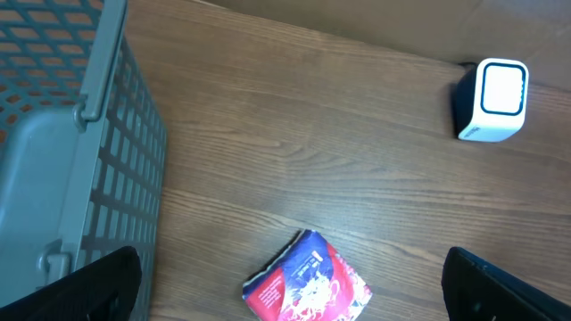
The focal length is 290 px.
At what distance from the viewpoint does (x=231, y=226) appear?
0.456m

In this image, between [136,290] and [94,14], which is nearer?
[136,290]

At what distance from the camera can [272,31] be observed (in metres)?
0.579

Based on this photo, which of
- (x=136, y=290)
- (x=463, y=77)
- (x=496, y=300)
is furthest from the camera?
(x=463, y=77)

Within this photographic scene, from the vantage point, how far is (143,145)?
1.157 ft

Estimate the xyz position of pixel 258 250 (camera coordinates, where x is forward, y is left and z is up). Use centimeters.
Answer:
(44.8, 4.4, -13.7)

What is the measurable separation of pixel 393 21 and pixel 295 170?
0.332m

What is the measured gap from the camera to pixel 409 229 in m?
0.470

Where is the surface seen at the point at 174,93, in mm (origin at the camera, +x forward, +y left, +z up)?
(524, 204, 124)

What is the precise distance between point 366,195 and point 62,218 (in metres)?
0.408

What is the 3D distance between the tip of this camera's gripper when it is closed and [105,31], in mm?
241

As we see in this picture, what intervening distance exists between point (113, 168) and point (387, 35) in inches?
20.87

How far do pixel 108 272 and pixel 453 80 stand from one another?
646 millimetres

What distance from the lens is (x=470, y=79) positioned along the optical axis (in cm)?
49.5

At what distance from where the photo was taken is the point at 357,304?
15.03 inches

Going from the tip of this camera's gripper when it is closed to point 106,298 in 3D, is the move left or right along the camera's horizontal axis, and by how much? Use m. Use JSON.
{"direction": "left", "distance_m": 0.049}

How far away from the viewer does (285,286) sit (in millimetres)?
379

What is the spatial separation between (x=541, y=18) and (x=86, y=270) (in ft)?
2.141

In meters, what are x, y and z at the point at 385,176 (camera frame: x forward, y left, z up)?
(0.497, -0.170, -0.027)

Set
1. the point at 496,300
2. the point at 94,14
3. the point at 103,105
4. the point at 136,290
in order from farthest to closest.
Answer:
the point at 94,14 > the point at 103,105 > the point at 136,290 > the point at 496,300

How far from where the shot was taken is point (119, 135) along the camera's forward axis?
0.917ft

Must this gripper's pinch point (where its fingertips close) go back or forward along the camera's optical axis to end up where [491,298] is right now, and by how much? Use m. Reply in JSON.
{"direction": "back", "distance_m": 0.027}

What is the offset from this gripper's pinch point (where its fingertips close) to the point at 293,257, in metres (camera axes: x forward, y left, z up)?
(0.299, -0.009, -0.097)

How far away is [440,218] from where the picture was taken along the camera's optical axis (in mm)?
479

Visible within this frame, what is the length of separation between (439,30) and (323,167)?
332mm

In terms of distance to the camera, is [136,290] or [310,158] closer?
[136,290]
